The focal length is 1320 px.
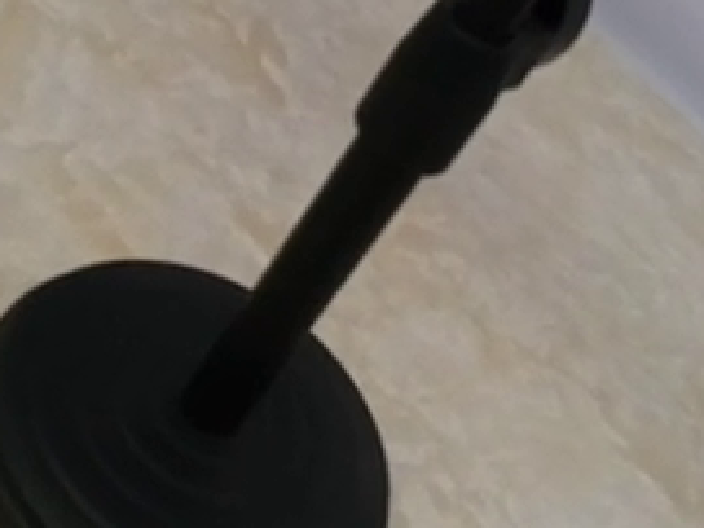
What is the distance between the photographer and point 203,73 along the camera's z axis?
449 mm

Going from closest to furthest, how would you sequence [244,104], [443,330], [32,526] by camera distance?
[32,526] → [443,330] → [244,104]

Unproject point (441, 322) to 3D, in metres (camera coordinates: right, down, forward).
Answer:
(0.028, 0.019, 0.422)

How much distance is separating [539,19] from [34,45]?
0.216 metres

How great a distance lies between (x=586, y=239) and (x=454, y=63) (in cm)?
26.8

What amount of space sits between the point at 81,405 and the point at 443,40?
130 millimetres

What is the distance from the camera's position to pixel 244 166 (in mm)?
426

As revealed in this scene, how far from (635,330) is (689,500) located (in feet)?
0.238

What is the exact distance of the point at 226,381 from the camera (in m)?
0.306

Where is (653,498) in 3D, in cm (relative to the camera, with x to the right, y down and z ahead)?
(9.6, 7.4, 41.5)

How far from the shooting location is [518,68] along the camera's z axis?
0.813 feet

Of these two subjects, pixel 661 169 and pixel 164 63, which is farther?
pixel 661 169

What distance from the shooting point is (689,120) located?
0.611 m

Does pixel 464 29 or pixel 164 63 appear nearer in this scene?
pixel 464 29

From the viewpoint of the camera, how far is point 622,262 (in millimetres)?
498

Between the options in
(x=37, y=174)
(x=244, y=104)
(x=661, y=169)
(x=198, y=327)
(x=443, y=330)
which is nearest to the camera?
(x=198, y=327)

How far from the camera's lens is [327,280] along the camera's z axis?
10.93 inches

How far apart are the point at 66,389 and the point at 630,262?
25.9cm

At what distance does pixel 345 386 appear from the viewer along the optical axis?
0.357 m

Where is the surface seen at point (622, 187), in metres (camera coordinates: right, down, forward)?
(0.110, -0.031, 0.535)

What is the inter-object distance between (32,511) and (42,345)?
47 mm

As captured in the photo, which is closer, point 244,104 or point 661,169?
point 244,104

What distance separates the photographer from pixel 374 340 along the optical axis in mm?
401
